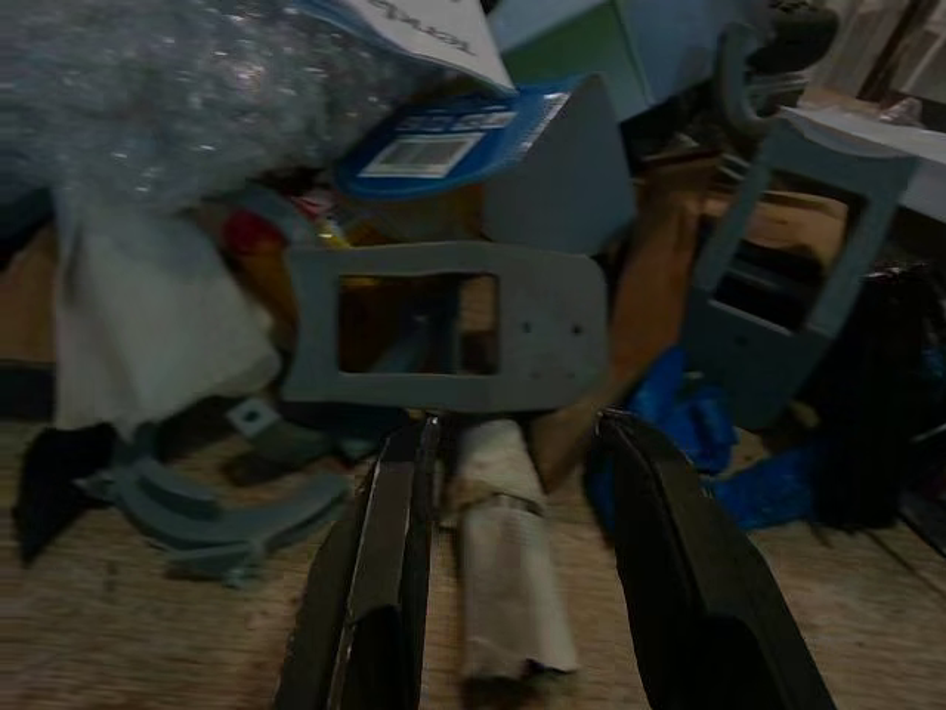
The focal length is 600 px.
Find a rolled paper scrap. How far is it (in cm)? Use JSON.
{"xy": [503, 549], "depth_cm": 15.2}
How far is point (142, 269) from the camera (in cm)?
14.8
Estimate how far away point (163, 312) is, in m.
0.149
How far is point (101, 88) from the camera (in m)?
0.136
